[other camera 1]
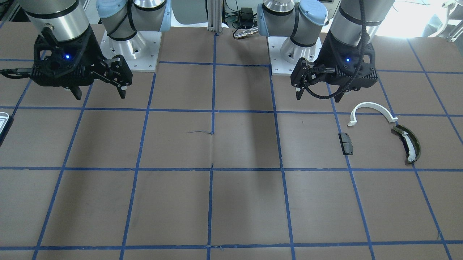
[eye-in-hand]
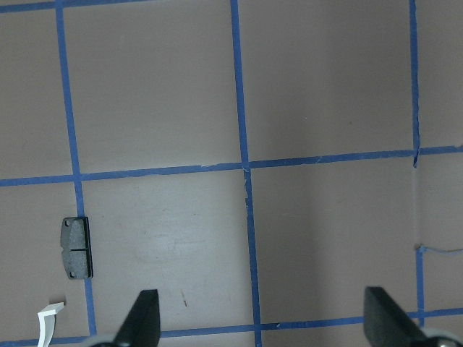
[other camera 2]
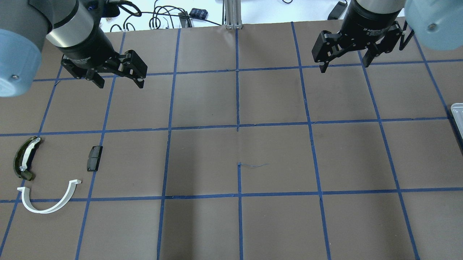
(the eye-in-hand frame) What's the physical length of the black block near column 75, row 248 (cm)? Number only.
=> 9
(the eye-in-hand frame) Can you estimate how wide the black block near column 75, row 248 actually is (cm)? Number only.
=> 4
